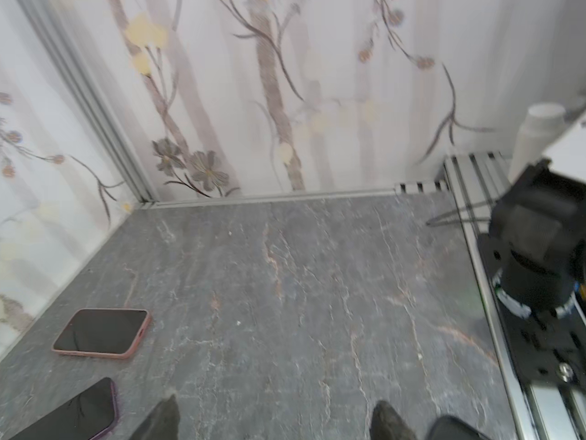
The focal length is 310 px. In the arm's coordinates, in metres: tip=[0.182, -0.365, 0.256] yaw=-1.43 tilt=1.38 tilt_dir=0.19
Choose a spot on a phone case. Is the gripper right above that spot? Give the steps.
Phone case: at (131, 350)
Spot straight below the gripper: below the image
Error right in the image ≈ -0.266 m
Error up in the image ≈ 0.211 m
Image right, in the arm's axes = (cos(yaw), sin(yaw)) = (cos(-1.43), sin(-1.43)) = (0.140, -0.990)
Image up, in the arm's axes = (-sin(yaw), cos(yaw)) = (0.990, 0.140)
Move = error right * image right + error up * image up = -0.266 * (0.140, -0.990) + 0.211 * (0.990, 0.140) = (0.172, 0.293) m
Target = tip + move = (0.182, -0.365) + (0.172, 0.293) = (0.354, -0.072) m
Distance to move = sqrt(0.172^2 + 0.293^2) = 0.340 m
Lined up (within 0.02 m)? 0.340 >= 0.02, so no
